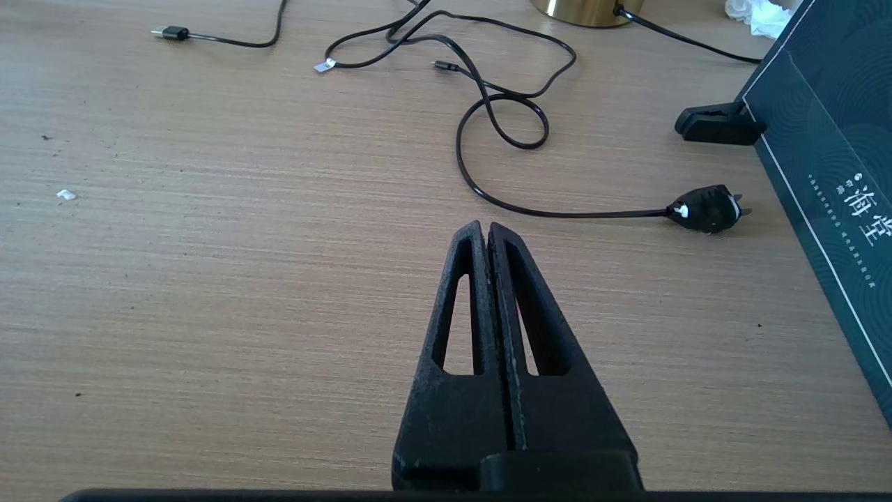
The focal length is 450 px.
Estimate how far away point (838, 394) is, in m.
0.243
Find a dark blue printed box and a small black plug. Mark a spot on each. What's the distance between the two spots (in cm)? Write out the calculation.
Dark blue printed box: at (816, 91), depth ~ 29.1 cm
Small black plug: at (707, 211), depth ~ 28.7 cm
Gap across the image ~ 10.8 cm
Depth gap = 29.1 - 28.7 = 0.4 cm
Straight-line distance = sqrt(gap across the image**2 + depth gap**2) = sqrt(10.8**2 + 0.4**2) = 10.8 cm
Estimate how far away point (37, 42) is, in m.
0.385
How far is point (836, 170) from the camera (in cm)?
27.3
